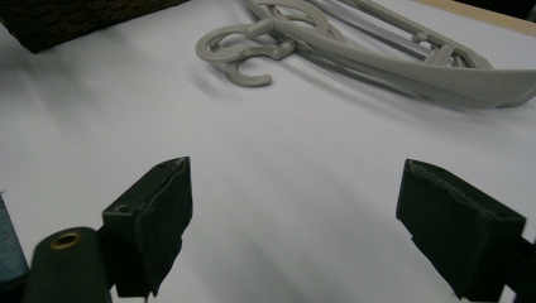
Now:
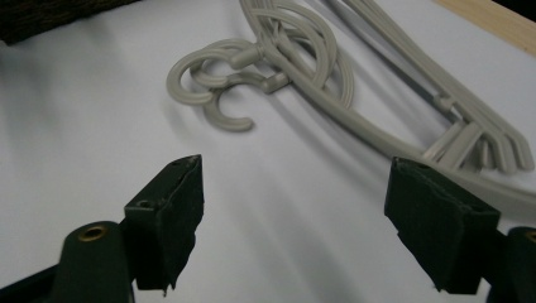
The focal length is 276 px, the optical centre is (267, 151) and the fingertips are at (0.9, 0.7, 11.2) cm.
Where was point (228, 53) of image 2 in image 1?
[244, 27]
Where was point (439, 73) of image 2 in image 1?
[411, 20]
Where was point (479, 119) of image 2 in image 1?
[449, 41]
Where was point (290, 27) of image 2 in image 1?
[288, 13]
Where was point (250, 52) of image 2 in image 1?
[263, 23]
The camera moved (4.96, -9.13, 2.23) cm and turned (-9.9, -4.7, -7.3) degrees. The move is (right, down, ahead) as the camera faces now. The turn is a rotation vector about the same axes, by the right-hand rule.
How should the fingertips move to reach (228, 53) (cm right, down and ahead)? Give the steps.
Same point in image 1: (244, 27)
Lens distortion: small
Without the rotation = (244, 27) rotated by (9.9, 4.7, 7.3) degrees = (286, -36)
Shift in y = -36 − 53 = -89 px
Pixels from centre = -36 − 151 = -187 px
Depth = (focal length × move down − pixels from centre × move ahead) ÷ shift = (276 × (-9.13) − (-187) × 2.23) ÷ (-89) = (-2519.88 − (-417.01)) ÷ (-89) = -2102.87 ÷ (-89) = 23.6 cm
Right of the camera = (x − centre x) × depth ÷ focal length = (228 − 267) × 23.6 ÷ 276 = -3.3 cm
Down from the camera = (y − centre y) × depth ÷ focal length = (53 − 151) × 23.6 ÷ 276 = -8.4 cm
From the fingertips = (right, down, depth) − fingertips = (-3.3, -8.4, 23.6) − (0.9, 0.7, 11.2) = (-4.2, -9.1, 12.4) cm
Is that point where the fingertips would close? no
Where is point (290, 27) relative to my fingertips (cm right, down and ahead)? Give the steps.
Same point in image 1: (288, 13)
Lens distortion: small
Without the rotation = (288, 13) rotated by (9.9, 4.7, 7.3) degrees = (338, -49)
Shift in y = -49 − 27 = -76 px
Pixels from centre = -49 − 151 = -200 px
Depth = (focal length × move down − pixels from centre × move ahead) ÷ shift = (276 × (-9.13) − (-200) × 2.23) ÷ (-76) = (-2519.88 − (-446)) ÷ (-76) = -2073.88 ÷ (-76) = 27.3 cm
Right of the camera ≈ 2.2 cm
Down from the camera ≈ -12.4 cm
From the fingertips = (right, down, depth) − fingertips = (2.2, -12.4, 27.3) − (0.9, 0.7, 11.2) = (1.3, -13.1, 16.1) cm
Is that point where the fingertips would close? no
